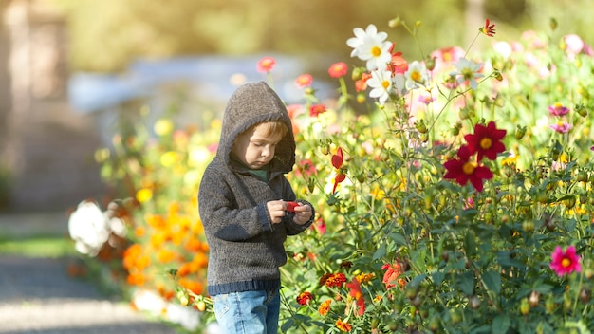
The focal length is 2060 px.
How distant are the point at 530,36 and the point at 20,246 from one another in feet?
33.2

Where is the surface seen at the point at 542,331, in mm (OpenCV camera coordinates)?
(528, 354, 4437)

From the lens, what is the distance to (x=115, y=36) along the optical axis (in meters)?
53.3

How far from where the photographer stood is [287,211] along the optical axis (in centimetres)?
541

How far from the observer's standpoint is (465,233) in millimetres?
4918

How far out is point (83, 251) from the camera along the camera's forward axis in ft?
49.9

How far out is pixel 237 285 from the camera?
17.8 ft

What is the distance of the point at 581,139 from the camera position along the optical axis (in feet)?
23.3

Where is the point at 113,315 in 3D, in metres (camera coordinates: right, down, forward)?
(-1.03, 0.83, 11.58)

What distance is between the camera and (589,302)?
4.67m

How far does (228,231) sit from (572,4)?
12.2 m

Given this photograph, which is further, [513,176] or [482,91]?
[482,91]

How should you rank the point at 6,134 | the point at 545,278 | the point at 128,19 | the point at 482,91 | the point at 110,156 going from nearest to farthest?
the point at 545,278 → the point at 482,91 → the point at 110,156 → the point at 6,134 → the point at 128,19

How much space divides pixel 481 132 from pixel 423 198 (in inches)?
14.9

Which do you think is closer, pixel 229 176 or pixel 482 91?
pixel 229 176

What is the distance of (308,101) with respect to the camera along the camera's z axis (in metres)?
7.68

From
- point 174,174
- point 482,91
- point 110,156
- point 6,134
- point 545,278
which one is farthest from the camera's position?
point 6,134

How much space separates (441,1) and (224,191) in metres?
32.4

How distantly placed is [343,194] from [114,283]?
6.58 m

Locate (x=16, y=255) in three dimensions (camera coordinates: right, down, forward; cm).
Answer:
(-240, 76, 1769)

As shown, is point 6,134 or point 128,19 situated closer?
point 6,134

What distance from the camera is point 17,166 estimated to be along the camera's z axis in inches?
1051

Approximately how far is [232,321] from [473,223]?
0.94 metres
